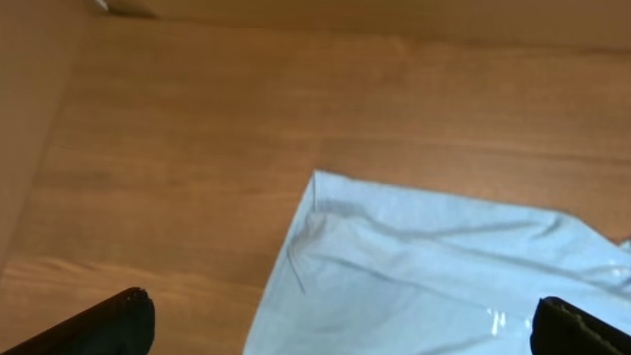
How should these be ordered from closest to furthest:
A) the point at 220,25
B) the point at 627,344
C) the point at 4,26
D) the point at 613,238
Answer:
the point at 627,344
the point at 613,238
the point at 4,26
the point at 220,25

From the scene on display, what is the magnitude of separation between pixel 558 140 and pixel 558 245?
0.460ft

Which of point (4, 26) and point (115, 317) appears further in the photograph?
point (4, 26)

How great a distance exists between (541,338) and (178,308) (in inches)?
19.25

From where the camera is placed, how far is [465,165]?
51.0 cm

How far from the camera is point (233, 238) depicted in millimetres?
523

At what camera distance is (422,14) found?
50.5cm

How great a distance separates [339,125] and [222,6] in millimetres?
238

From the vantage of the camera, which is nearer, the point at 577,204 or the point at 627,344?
the point at 627,344

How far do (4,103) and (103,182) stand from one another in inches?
5.92

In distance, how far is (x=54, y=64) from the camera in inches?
23.37

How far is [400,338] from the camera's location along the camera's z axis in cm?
46.5

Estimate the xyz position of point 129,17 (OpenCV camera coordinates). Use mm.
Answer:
(-291, -252, 639)

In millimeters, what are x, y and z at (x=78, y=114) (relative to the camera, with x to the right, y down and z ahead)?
(-344, -93, 601)

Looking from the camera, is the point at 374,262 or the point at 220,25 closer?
the point at 374,262

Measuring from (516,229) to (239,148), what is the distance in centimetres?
37.9

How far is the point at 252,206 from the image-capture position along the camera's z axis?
531mm

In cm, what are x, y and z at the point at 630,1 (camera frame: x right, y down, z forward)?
(36.3, -20.3, 42.3)

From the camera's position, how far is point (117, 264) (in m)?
0.532

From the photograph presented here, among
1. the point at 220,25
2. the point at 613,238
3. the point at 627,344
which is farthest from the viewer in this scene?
the point at 220,25

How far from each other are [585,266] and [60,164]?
0.709 meters

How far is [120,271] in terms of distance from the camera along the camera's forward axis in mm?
529

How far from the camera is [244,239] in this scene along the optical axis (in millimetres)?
520
